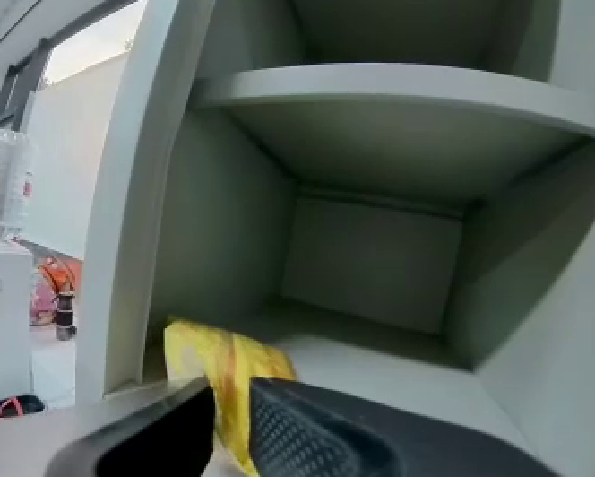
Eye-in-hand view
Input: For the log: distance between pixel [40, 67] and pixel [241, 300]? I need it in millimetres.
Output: 2953
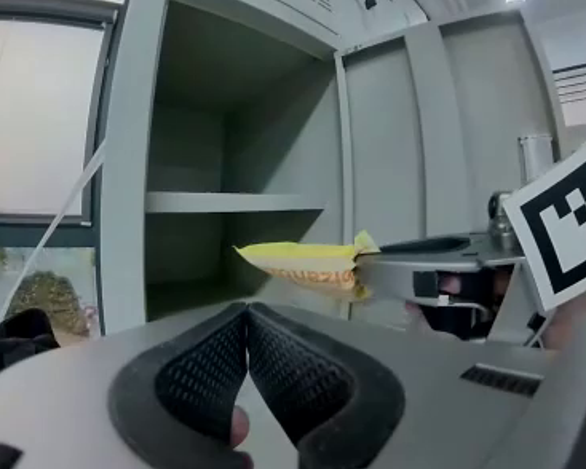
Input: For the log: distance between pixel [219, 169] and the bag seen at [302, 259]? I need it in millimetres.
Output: 461
